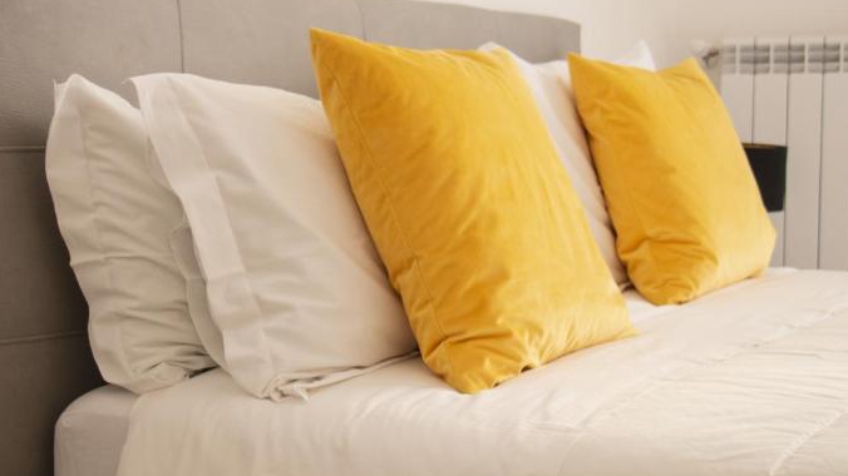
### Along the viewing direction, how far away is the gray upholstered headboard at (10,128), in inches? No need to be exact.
102

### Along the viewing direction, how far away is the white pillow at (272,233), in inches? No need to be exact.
100

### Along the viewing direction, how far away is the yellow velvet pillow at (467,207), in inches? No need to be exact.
100

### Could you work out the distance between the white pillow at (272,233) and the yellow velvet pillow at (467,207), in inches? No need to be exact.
10

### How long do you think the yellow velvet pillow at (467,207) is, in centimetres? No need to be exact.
51

